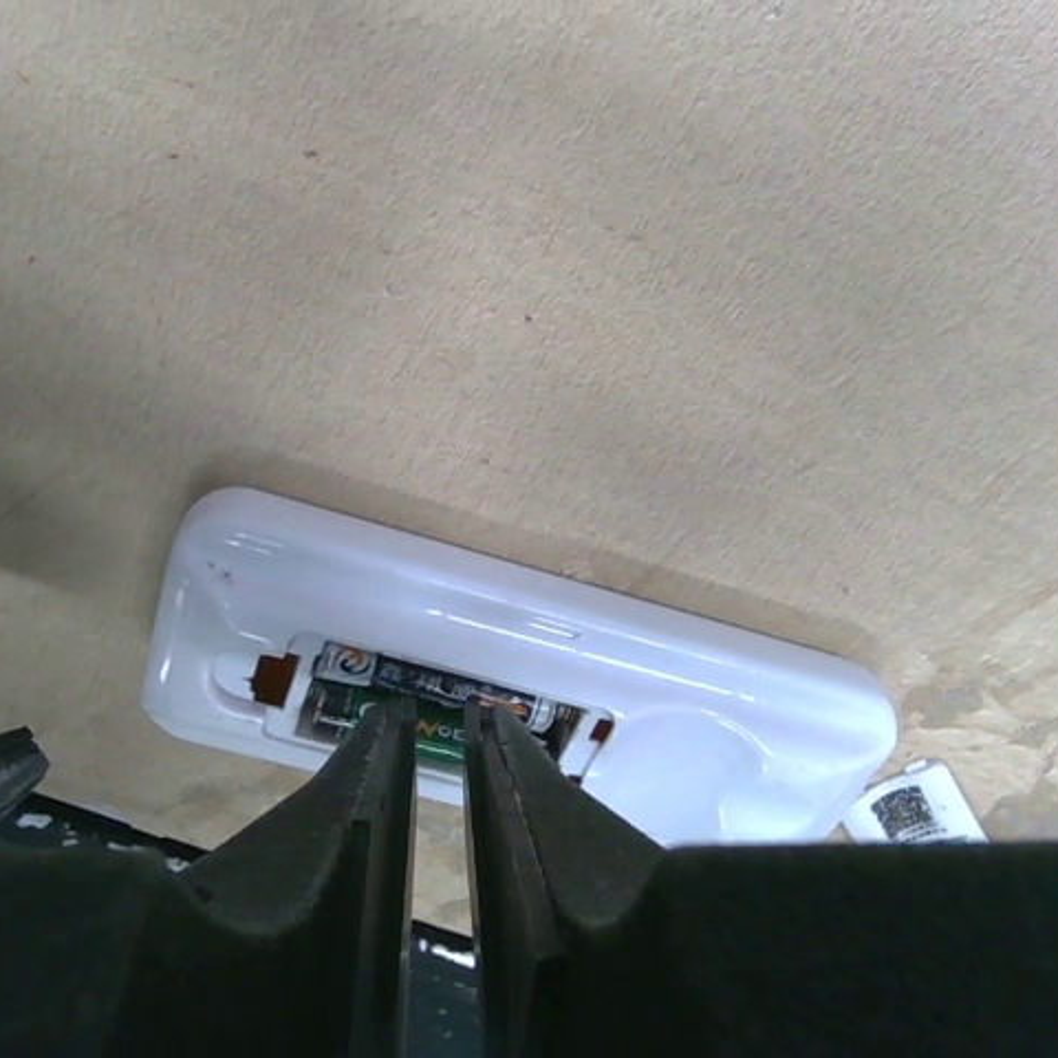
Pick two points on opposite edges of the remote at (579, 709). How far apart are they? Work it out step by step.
Physical size ≈ 12.8 cm
Edges: (162, 599), (866, 785)
Size in the image = √((866 − 162)² + (785 − 599)²) = 728 px
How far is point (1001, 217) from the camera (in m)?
0.142
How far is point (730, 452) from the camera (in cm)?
16.1
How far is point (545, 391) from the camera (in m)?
0.156
